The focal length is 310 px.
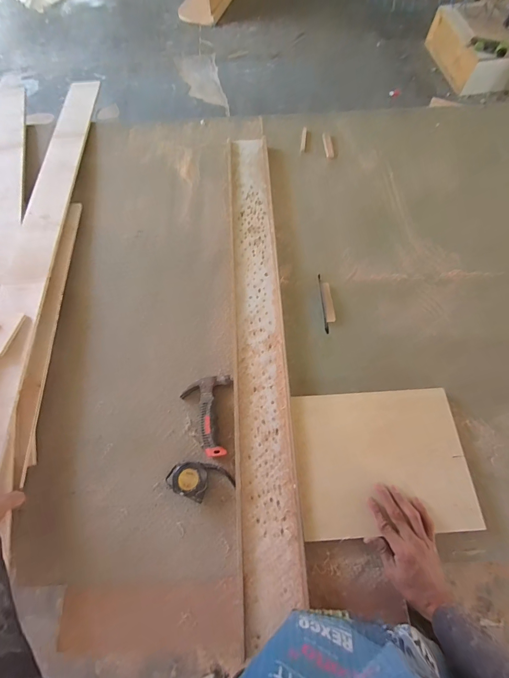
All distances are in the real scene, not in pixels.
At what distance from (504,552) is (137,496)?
63.6 centimetres

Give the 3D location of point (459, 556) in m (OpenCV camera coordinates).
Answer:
(0.346, 0.367, 0.521)

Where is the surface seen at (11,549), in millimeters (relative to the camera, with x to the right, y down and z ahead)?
(-406, 352, 516)

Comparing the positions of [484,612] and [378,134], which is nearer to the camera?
[378,134]

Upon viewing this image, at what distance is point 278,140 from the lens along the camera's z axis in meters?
0.92

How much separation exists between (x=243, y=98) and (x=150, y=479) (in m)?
2.33

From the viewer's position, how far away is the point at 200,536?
1.789ft

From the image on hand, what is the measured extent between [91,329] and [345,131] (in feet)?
3.01

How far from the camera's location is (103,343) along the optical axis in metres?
0.69

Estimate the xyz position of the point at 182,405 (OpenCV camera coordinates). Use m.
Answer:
(-0.149, 0.138, 0.637)

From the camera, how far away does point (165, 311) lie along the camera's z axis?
2.393ft

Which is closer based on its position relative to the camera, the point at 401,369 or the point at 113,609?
the point at 113,609

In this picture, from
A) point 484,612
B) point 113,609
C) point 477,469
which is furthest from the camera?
point 484,612

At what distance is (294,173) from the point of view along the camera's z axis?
86.2 cm

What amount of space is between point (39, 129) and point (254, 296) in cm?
86.0

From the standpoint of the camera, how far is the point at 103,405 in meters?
0.64

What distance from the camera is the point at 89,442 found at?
605 mm

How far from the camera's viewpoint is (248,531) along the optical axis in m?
0.53

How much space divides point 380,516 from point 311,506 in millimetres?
116

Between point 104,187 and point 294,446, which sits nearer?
point 294,446

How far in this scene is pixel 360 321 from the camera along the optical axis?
27.66 inches

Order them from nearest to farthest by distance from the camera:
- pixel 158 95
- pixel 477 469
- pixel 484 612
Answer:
1. pixel 477 469
2. pixel 484 612
3. pixel 158 95

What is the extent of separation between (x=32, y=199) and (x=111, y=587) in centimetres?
89.1
